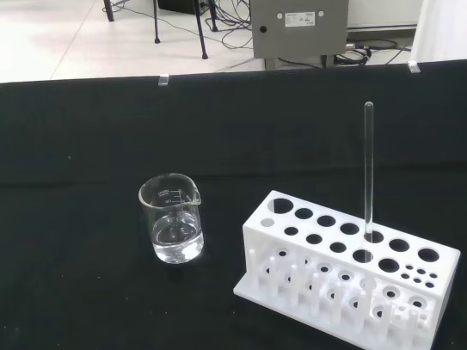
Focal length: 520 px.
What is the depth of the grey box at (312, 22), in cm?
241.9
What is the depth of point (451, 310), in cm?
60.7
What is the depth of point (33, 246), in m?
0.701
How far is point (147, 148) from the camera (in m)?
0.873
